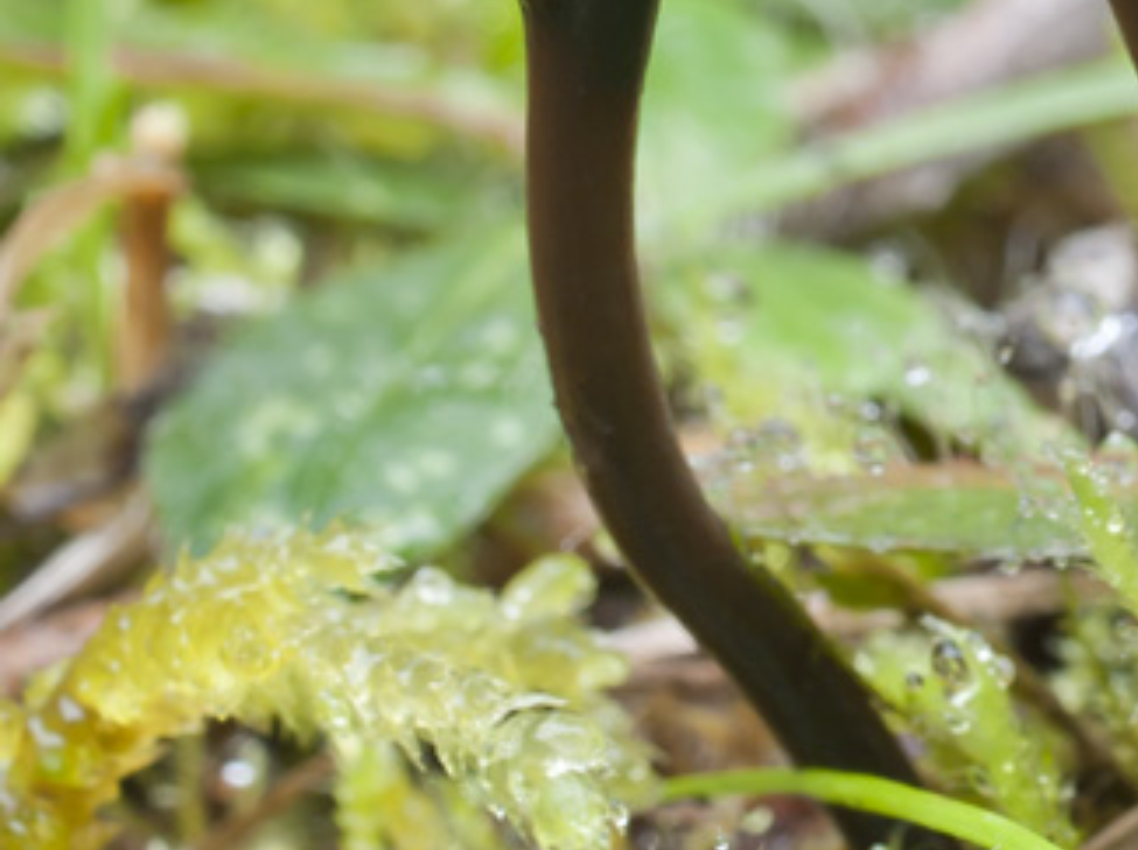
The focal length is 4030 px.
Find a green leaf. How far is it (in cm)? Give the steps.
Pixel: (369, 404)
Endpoints: (155, 498), (537, 330)
Size in pixels = √((537 - 155)² + (498 - 330)²) = 417 px
Actual size ≈ 1.2 cm
Depth = focal length · actual size / size in pixels = 4030 · 1.2 / 417 = 11.6 cm
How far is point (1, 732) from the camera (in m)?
0.100
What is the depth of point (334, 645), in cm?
9.8
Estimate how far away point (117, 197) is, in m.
0.124
